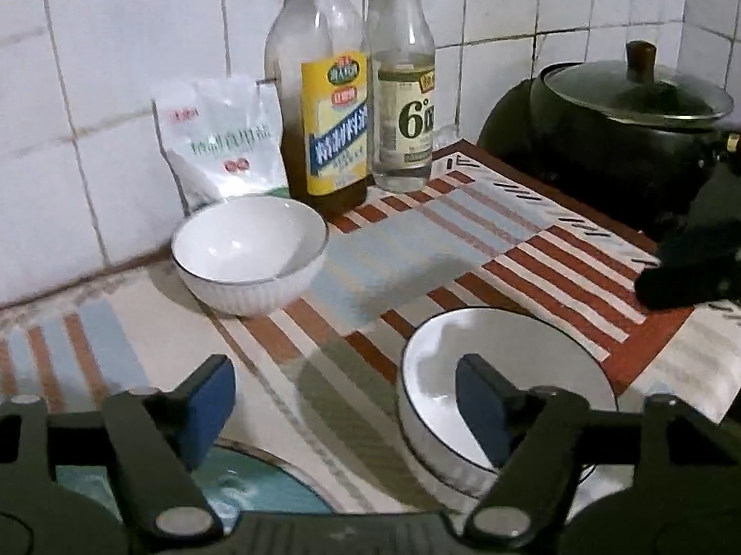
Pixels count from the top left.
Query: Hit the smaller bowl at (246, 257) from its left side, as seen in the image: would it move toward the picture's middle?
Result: yes
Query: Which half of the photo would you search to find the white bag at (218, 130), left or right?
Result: left
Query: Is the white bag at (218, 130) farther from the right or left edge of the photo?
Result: right
